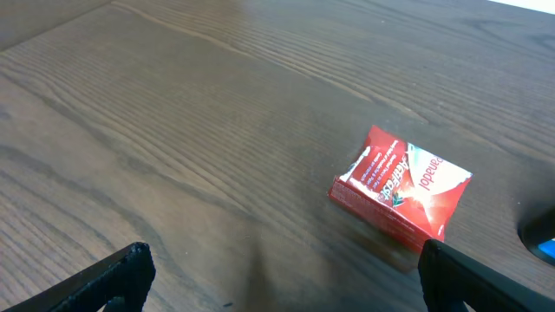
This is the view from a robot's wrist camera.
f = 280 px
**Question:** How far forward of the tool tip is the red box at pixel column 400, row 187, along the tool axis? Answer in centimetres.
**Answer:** 10.1

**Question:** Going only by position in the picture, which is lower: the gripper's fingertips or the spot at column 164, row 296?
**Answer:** the spot at column 164, row 296

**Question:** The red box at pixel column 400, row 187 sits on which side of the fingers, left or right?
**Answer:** right

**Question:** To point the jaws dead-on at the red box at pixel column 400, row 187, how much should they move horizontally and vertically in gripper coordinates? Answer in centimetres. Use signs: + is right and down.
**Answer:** (8.8, 3.7)

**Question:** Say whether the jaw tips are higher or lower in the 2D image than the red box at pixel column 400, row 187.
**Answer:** lower

